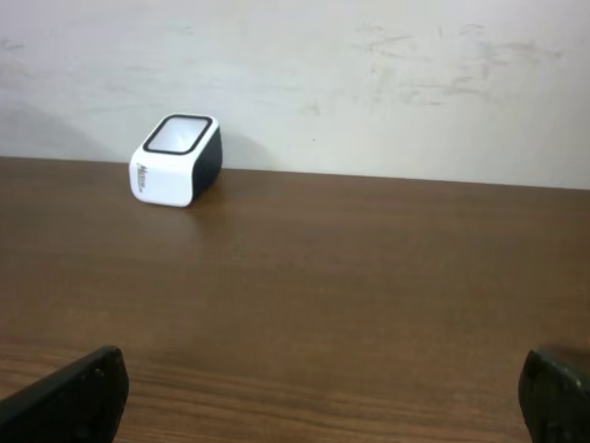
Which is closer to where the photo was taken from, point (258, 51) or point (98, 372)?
Point (98, 372).

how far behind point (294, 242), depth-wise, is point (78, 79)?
6.7 inches.

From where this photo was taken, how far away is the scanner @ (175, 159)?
20.5 inches.

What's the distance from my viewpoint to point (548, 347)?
12.4 inches.

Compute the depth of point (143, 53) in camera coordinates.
23.5 inches.

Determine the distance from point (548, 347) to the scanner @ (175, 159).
17.7 inches.

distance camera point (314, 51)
21.7 inches.

